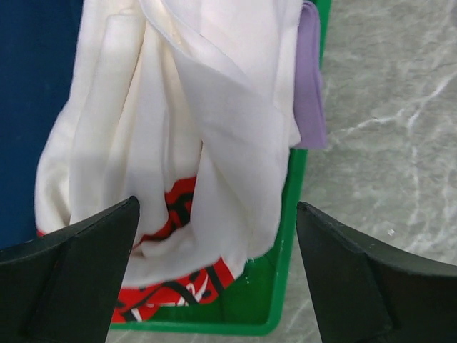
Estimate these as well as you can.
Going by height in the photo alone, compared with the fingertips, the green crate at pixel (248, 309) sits lower.
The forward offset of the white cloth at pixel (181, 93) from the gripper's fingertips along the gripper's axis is 2in.
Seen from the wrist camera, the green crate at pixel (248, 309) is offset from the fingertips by 1in right.
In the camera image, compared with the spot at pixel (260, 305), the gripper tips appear higher.
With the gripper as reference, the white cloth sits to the left.
